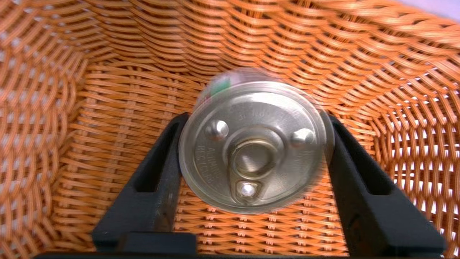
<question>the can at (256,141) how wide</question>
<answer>6.2 centimeters</answer>
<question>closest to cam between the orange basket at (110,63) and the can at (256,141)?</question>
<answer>The can</answer>
